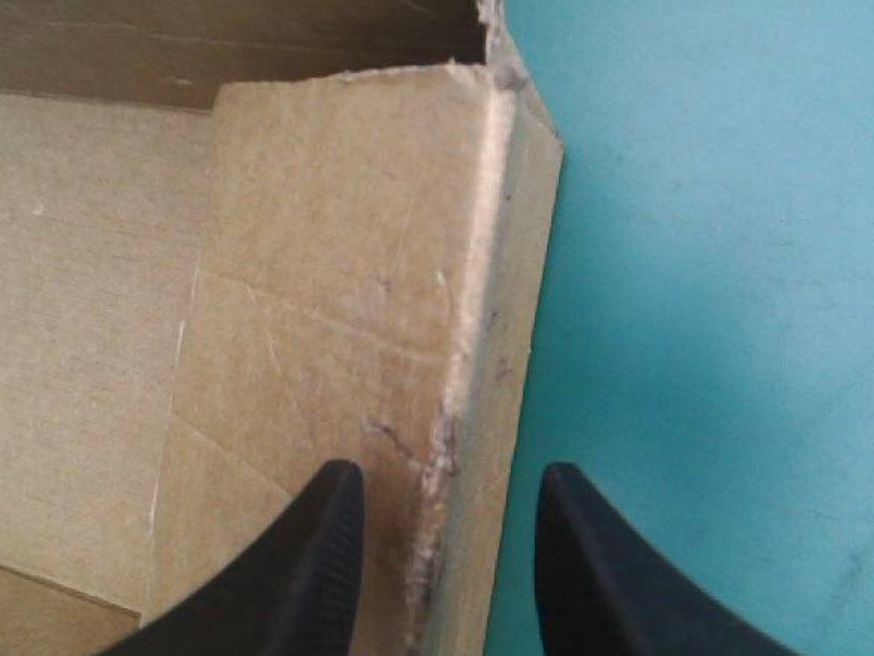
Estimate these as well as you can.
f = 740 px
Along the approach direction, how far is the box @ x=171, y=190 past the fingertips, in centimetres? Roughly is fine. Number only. 12
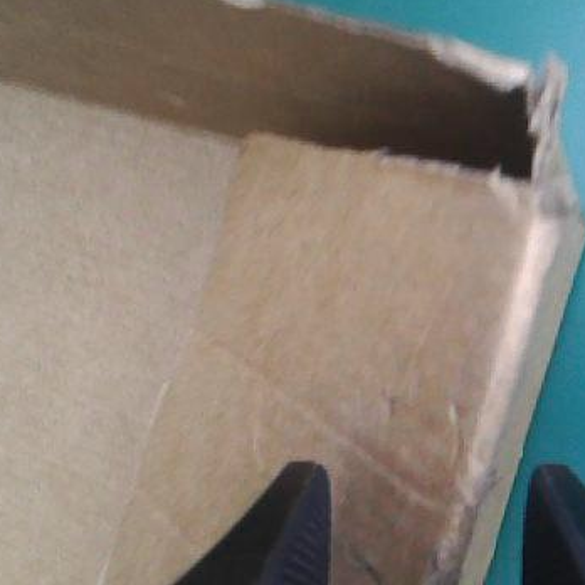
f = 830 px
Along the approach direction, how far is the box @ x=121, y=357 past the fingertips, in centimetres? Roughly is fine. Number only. 10
